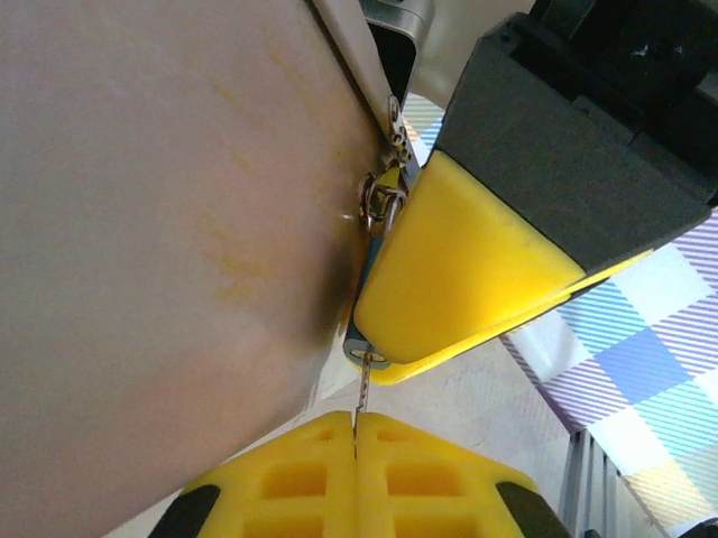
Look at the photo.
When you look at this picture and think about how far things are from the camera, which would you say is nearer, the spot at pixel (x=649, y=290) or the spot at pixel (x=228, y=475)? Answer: The spot at pixel (x=228, y=475)
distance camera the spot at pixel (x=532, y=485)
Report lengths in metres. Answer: 0.064 m
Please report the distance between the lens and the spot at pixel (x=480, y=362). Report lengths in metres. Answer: 0.556 m
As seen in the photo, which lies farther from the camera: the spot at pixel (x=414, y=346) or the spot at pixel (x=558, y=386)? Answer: The spot at pixel (x=558, y=386)
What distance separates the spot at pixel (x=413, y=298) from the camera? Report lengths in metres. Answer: 0.090 m
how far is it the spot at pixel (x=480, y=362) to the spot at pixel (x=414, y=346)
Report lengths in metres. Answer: 0.497 m
